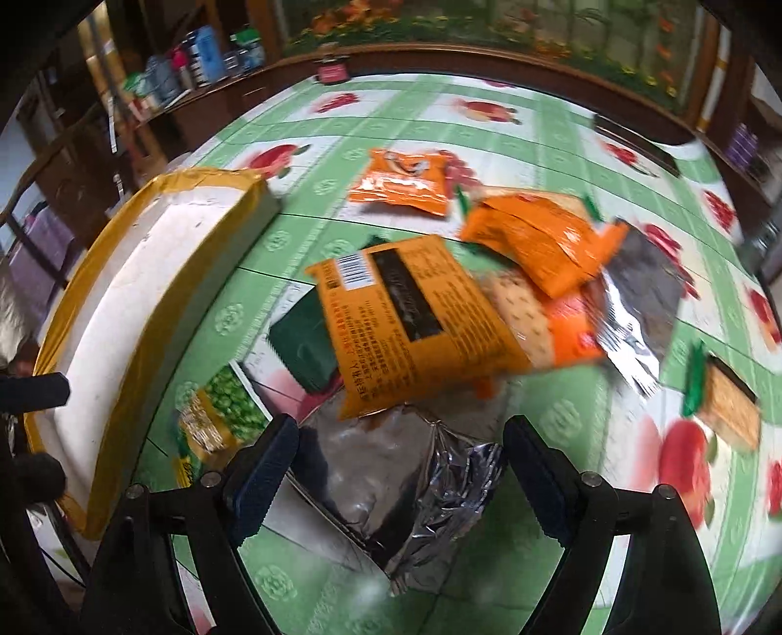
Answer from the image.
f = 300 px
- pea packet pixel: [215, 415]
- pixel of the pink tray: Not visible
- the barcoded packet aperture needed: 2.7 inches
- distance camera to the tray at [162, 303]: 5.1 inches
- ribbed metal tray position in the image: Can't see any ribbed metal tray
- depth of the silver packet at [391, 489]: 3.8 inches
